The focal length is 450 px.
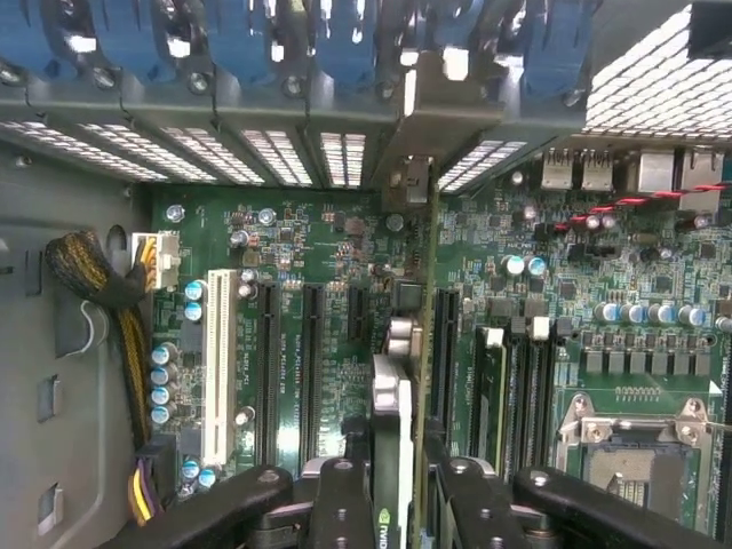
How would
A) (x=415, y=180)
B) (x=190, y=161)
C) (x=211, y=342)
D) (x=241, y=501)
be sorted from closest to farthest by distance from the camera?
(x=241, y=501) → (x=415, y=180) → (x=190, y=161) → (x=211, y=342)

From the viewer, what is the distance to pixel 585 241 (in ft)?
0.693

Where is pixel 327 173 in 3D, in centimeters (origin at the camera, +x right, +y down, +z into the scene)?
(-1.4, -4.0, 16.9)

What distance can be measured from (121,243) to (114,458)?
0.094 meters

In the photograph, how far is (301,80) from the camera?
0.319ft

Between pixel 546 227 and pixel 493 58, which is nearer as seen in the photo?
pixel 493 58

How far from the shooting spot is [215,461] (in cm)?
19.9

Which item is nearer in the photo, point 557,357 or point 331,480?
point 331,480

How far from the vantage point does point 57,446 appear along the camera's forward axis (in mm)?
156

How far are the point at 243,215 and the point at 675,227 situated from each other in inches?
8.02

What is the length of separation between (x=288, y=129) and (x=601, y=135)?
0.128 meters

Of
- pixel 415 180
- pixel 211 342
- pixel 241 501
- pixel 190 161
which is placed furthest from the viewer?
pixel 211 342

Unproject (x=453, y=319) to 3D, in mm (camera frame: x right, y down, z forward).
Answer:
(41, 18, 208)

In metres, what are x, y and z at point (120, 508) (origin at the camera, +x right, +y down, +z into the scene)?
(-0.109, 0.102, 0.198)

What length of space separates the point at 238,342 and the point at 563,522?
0.513ft

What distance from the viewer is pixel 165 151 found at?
0.142 m

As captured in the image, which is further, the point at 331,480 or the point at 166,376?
the point at 166,376

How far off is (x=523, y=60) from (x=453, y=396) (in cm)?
15.8

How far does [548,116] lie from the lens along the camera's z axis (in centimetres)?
10.0

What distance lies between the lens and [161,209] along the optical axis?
0.206 m

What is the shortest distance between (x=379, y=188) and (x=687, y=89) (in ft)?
0.363

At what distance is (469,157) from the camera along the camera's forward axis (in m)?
0.133

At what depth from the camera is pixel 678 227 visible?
21.0cm
